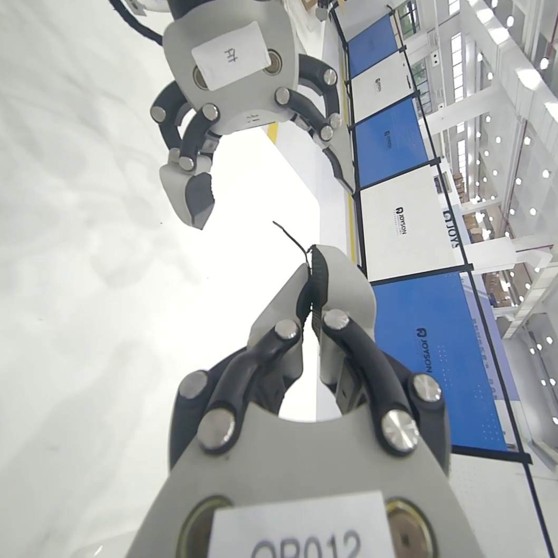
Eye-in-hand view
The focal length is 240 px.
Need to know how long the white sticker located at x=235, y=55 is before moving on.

approximately 39 mm

